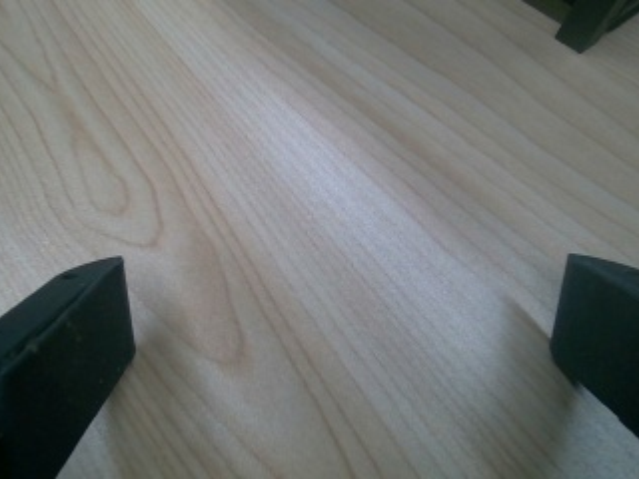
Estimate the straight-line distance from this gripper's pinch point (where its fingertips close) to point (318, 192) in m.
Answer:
0.021

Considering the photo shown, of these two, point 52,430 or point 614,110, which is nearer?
point 52,430

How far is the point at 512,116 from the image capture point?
12.9 cm

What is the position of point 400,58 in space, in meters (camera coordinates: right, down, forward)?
(0.026, -0.057, 0.139)

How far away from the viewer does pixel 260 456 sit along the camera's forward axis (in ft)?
0.278

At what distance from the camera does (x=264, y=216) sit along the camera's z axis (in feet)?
0.360

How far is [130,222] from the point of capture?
107mm

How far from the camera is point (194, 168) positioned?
116 mm

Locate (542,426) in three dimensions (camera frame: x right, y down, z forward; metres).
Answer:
(0.045, 0.038, 0.090)

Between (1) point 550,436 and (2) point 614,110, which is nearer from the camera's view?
(1) point 550,436

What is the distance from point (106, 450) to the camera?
8.3 cm

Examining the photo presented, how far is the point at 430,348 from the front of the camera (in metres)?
0.096

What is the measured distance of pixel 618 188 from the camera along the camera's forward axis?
0.119 meters

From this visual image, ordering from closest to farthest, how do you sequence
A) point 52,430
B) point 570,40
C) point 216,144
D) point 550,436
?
1. point 52,430
2. point 550,436
3. point 216,144
4. point 570,40

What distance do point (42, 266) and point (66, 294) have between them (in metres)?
0.045

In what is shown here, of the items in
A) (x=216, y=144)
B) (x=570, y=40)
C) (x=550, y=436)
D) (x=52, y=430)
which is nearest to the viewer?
(x=52, y=430)

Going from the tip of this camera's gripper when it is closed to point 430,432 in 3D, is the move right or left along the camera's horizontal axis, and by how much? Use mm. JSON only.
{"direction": "right", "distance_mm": 19}

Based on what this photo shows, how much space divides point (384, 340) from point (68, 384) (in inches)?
2.44

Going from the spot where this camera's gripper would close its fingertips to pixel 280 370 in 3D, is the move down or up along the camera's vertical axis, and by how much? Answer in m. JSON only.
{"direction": "down", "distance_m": 0.019}

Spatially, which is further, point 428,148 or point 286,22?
point 286,22

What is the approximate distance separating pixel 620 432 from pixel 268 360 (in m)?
0.071

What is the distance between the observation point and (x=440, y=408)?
3.57 inches

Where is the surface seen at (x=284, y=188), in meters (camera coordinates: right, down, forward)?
(-0.009, -0.013, 0.114)

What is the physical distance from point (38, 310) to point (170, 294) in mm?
39

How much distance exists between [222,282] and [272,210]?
0.023 m

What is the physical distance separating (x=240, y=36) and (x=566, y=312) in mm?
123

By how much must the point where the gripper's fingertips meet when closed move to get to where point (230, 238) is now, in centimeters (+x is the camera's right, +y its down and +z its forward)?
(-2.5, -0.9, -0.6)
